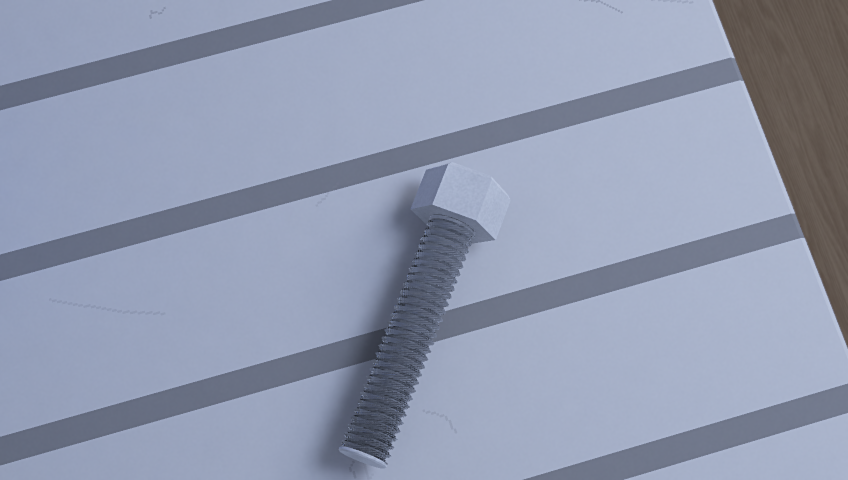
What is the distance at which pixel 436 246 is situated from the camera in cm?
42.0

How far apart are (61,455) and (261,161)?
0.371 ft

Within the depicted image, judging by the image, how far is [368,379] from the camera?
0.412 meters

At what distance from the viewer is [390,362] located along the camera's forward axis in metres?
0.409

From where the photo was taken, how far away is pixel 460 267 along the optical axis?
425 millimetres

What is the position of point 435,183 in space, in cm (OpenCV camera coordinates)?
(0.4, -1.8, 42.2)

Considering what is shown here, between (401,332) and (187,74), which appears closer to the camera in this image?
(401,332)

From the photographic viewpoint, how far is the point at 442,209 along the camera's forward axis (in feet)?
1.370

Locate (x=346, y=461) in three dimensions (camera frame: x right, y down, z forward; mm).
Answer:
(-24, 68, 419)

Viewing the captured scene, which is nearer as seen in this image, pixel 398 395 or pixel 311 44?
pixel 398 395

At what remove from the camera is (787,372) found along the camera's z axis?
0.428 meters

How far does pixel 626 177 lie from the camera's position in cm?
44.7

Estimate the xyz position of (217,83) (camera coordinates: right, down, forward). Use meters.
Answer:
(-0.069, -0.053, 0.454)

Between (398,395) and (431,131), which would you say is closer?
(398,395)

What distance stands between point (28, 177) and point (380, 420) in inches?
5.68

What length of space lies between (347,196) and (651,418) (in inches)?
4.75

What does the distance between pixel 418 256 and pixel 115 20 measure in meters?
0.136

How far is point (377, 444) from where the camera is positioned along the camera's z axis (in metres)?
0.403

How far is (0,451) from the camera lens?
41.8 centimetres

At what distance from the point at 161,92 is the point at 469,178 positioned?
0.366 ft

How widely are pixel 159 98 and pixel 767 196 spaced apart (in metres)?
0.204
